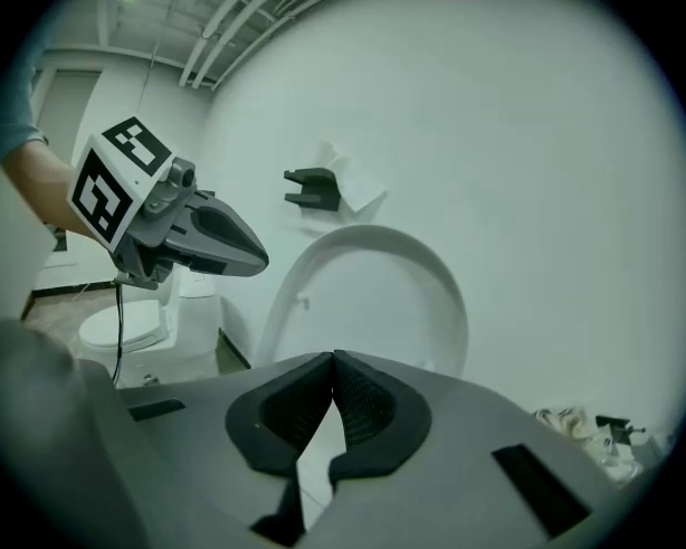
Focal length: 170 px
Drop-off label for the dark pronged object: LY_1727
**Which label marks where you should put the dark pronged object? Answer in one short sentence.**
The dark pronged object should go to LY_1727.

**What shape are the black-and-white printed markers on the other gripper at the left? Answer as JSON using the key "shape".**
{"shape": "square"}

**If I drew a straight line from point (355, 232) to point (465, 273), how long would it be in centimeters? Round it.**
26 cm

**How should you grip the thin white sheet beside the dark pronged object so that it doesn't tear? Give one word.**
Gently

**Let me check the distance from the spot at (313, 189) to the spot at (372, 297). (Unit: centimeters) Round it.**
41 cm

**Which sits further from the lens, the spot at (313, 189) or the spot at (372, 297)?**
the spot at (313, 189)

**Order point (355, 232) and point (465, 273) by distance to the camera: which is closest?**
point (355, 232)

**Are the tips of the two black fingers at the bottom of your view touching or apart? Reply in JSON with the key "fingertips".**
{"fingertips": "touching"}

